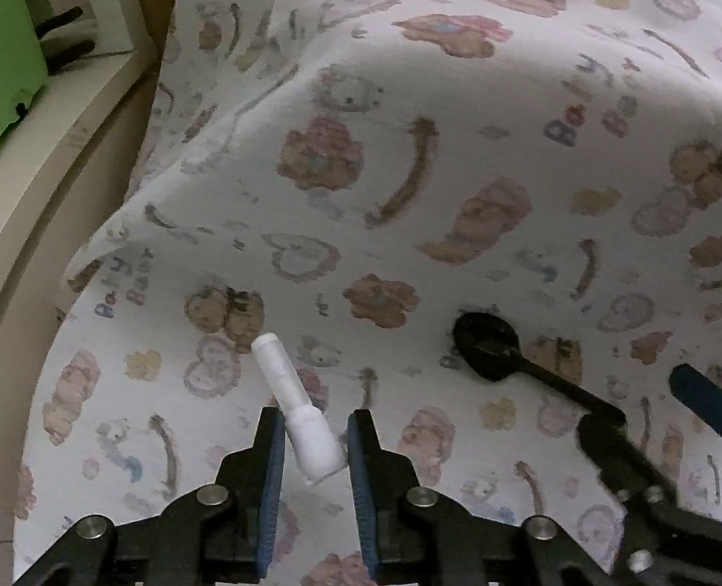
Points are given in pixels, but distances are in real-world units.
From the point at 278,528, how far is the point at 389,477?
9.1 centimetres

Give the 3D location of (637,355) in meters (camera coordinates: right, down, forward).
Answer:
(0.171, 0.034, 0.197)

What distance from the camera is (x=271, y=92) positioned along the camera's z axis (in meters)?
0.109

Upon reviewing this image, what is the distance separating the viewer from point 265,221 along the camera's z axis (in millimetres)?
137

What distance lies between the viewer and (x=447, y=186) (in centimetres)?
12.1

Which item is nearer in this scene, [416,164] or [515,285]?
[416,164]

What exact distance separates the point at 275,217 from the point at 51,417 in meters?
0.149

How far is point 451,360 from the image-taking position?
0.605 feet

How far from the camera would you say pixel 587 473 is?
166 millimetres

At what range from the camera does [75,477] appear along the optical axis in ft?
0.438

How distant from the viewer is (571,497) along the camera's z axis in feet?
0.523

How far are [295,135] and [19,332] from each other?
239mm

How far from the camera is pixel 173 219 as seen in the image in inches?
5.23

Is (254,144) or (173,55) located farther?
(173,55)

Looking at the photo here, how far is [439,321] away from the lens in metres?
0.187

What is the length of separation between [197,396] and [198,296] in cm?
4.8

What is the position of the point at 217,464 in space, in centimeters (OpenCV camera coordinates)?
(-6.0, 7.3, 15.0)

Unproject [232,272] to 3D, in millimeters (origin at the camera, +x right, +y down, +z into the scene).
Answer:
(-58, -10, 173)

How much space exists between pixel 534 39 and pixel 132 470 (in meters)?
0.221

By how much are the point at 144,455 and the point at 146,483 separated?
1.3 cm

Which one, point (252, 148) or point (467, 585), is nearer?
point (467, 585)

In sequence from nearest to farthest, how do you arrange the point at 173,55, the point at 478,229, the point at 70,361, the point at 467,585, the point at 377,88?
the point at 467,585 < the point at 377,88 < the point at 478,229 < the point at 70,361 < the point at 173,55

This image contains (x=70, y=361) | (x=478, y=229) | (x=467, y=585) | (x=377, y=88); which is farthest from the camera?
(x=70, y=361)
